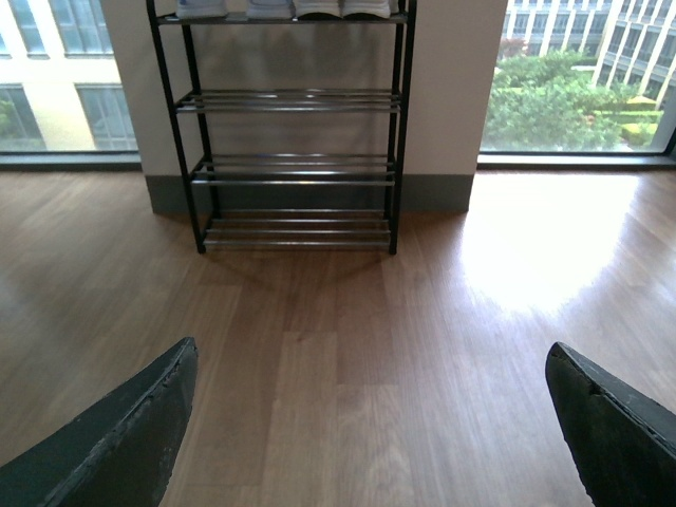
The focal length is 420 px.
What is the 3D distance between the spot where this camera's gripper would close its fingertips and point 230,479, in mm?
585

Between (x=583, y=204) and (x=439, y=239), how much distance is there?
51.2 cm

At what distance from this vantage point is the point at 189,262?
1.03 m

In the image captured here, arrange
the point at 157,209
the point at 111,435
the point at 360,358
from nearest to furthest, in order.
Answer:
the point at 111,435 < the point at 360,358 < the point at 157,209

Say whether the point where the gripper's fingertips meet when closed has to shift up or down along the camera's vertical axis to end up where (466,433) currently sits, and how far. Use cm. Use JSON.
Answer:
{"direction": "down", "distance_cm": 24.7}

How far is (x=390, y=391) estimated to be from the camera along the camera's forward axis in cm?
70.8

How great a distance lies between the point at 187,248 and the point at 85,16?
78.3cm

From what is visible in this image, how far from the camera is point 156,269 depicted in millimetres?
1001

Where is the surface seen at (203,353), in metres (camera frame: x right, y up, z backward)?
(-0.251, -0.176, -0.780)

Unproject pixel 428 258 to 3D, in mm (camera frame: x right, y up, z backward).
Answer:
(224, 1, -1047)

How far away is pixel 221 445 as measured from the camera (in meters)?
0.63

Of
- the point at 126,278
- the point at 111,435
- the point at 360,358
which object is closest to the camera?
the point at 111,435

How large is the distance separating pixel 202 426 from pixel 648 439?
68.2 centimetres

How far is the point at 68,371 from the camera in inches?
29.08

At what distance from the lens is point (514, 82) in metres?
1.36

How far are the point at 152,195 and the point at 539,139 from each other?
1.29 m

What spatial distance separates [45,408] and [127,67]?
0.80m

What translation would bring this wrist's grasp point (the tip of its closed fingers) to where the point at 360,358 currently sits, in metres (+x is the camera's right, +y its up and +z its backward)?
(0.033, -0.160, -0.668)

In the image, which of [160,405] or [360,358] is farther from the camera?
[360,358]

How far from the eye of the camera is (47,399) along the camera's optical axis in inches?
27.07

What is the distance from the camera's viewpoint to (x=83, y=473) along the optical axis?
0.201 feet

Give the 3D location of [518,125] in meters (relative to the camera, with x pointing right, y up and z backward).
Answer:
(0.616, 0.458, -1.433)

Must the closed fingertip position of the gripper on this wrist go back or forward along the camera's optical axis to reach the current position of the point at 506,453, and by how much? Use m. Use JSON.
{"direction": "forward", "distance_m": 0.515}

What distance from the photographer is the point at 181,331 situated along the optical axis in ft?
2.71

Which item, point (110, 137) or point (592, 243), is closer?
point (592, 243)

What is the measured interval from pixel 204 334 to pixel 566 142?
1.36m
